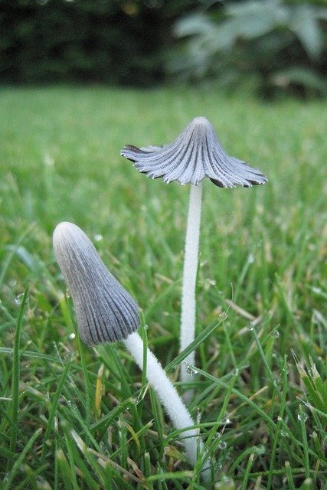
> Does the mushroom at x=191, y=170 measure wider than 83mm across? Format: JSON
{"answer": false}
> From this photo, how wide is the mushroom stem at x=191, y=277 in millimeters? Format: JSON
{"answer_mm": 4}
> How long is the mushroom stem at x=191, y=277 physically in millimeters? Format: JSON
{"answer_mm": 67}
